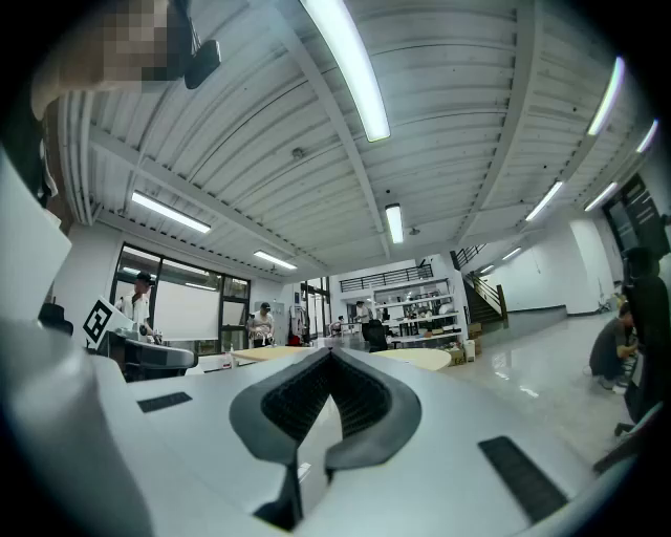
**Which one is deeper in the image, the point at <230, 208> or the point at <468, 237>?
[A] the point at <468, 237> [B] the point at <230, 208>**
A

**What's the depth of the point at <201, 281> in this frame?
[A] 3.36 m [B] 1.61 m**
A

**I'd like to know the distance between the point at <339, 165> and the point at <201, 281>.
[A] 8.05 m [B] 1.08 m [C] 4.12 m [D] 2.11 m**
C

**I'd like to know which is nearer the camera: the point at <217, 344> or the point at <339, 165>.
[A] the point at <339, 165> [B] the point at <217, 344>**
A

